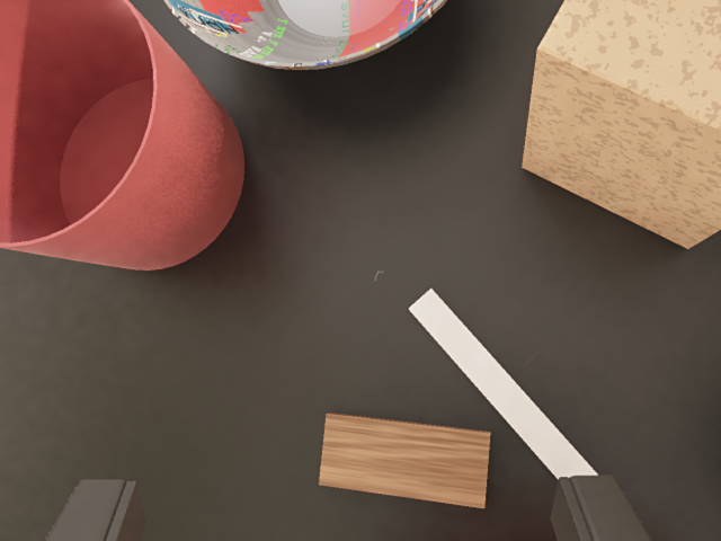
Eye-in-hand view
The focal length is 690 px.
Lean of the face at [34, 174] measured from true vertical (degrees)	3
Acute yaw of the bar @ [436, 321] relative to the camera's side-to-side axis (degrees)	49
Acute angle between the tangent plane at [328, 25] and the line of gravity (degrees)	90
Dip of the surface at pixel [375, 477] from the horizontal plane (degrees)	0
